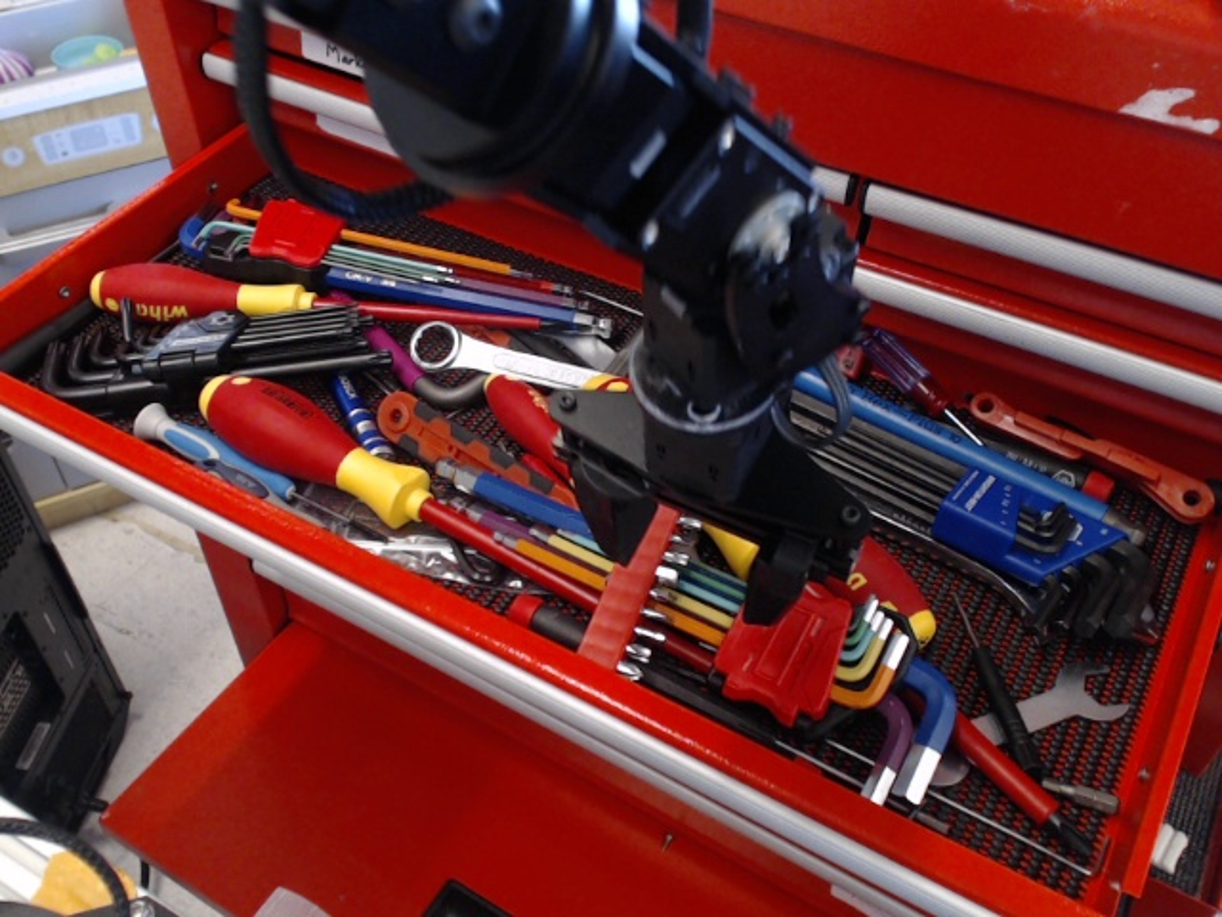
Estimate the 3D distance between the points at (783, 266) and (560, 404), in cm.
12.1
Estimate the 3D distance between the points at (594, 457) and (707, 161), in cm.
15.5
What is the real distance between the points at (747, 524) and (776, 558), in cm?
1.5
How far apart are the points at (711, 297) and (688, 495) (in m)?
0.080
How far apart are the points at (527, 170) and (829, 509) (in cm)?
17.8
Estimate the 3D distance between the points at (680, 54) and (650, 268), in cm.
7.8
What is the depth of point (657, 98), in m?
0.198
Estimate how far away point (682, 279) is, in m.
0.268
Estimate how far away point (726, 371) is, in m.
0.276
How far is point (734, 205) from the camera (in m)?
0.223
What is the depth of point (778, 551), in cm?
33.5
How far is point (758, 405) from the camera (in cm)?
29.0
